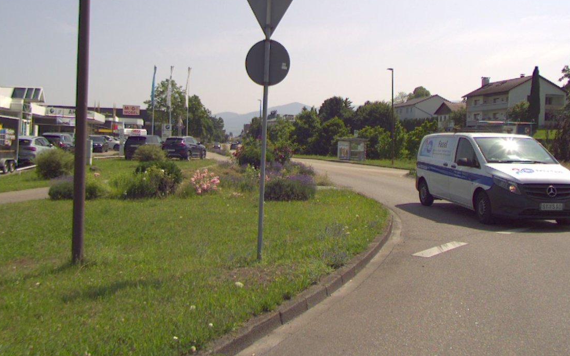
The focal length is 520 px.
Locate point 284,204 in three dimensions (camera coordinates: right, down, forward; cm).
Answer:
(-2, 58, 1224)

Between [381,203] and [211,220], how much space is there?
4.83 m

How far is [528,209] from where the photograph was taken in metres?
10.3

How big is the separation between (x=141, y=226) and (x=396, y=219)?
205 inches

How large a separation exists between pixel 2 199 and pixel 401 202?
10.8m

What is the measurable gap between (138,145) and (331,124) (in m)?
51.9

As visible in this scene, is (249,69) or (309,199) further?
(309,199)

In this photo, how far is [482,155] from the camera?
37.0ft

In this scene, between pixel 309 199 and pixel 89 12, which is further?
pixel 309 199

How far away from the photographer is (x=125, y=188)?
44.2ft

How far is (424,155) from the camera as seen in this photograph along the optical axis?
14295 millimetres

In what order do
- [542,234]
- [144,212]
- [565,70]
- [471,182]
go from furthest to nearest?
[565,70], [471,182], [144,212], [542,234]

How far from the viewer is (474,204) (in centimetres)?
1160

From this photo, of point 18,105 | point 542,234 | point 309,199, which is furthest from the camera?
point 18,105

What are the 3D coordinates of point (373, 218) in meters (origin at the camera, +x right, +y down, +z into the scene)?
(1.58, 0.70, 9.53)

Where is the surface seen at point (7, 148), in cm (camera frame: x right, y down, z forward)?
(-1316, -131, 2346)

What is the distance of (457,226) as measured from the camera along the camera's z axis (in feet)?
33.9

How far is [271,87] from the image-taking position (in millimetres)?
6686

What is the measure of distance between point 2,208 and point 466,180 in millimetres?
10459

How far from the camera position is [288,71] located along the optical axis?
6718 mm

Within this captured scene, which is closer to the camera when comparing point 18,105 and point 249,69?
point 249,69

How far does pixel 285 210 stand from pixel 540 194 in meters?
4.91

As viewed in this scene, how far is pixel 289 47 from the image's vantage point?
6.71m
